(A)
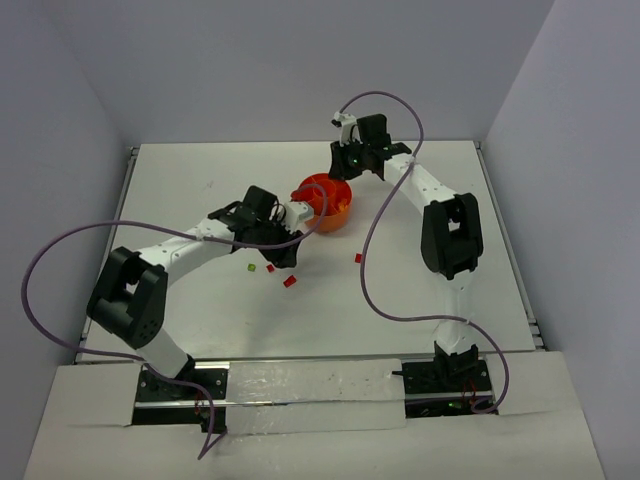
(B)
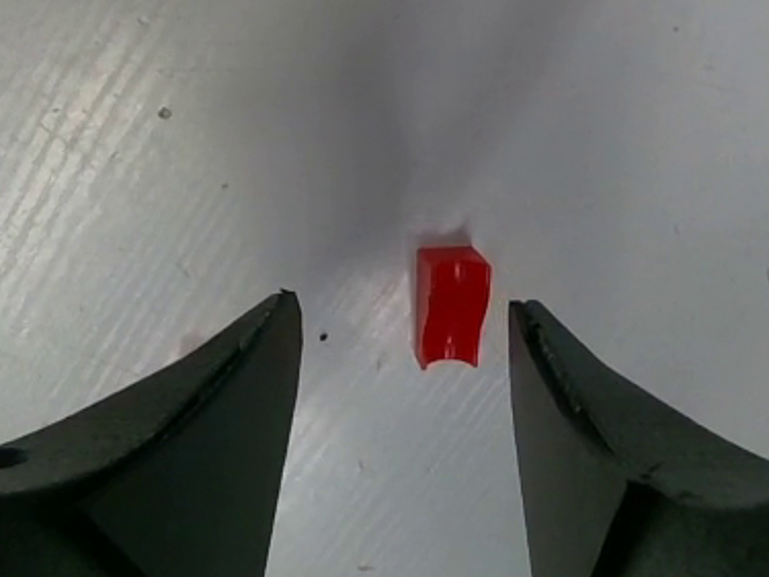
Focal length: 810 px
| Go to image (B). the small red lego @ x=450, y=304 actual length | 3.0 centimeters. |
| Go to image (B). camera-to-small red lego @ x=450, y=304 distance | 21.1 centimeters. |
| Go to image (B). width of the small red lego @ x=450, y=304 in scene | 1.8 centimeters. |
